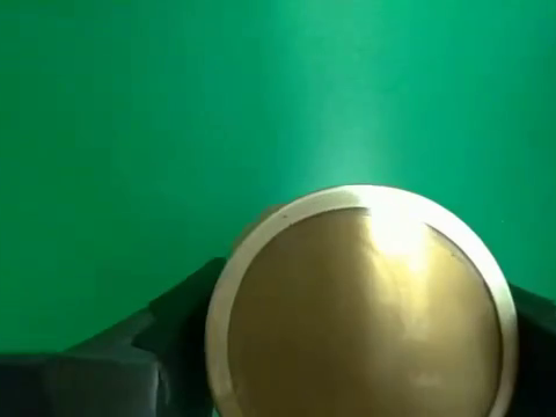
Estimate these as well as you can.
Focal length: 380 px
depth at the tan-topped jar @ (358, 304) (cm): 7
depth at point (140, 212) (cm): 18
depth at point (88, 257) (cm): 18
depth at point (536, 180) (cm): 19
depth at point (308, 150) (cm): 19
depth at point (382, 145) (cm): 19
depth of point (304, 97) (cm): 19
